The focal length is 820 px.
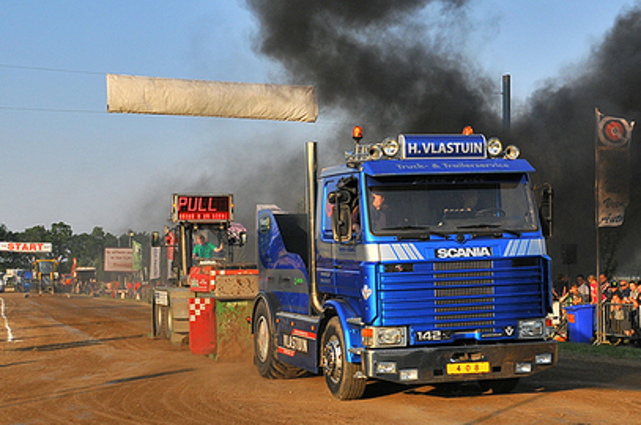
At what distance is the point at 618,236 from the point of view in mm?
39040

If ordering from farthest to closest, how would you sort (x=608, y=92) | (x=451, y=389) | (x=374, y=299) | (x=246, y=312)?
(x=608, y=92)
(x=246, y=312)
(x=451, y=389)
(x=374, y=299)

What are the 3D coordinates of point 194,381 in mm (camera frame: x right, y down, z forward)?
(-1982, 2665, 12892)

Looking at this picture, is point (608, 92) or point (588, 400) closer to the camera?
point (588, 400)

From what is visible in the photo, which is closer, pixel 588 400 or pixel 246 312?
pixel 588 400

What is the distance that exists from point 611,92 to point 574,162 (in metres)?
4.65

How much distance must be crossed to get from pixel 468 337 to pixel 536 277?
1.15 metres

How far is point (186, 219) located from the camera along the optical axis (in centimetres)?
2033

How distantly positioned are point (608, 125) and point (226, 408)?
41.7ft

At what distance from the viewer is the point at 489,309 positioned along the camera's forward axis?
9.97 metres

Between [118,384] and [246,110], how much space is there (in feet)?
21.5

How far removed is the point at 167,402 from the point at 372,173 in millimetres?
4114

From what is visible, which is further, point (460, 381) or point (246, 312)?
point (246, 312)

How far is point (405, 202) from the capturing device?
33.0 feet

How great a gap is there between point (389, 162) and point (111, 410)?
15.4 ft

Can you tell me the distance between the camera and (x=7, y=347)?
2023cm

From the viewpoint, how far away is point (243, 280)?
15.0 metres

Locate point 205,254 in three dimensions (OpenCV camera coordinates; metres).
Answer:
(-2.88, 1.05, 20.67)

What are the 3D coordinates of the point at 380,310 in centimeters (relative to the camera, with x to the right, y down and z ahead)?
(71, 116, 970)

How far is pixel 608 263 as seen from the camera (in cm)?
3864

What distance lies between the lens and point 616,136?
758 inches

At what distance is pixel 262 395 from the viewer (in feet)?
37.6

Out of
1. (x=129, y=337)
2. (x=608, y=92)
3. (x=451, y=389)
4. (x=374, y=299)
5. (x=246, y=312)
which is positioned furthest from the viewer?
(x=608, y=92)
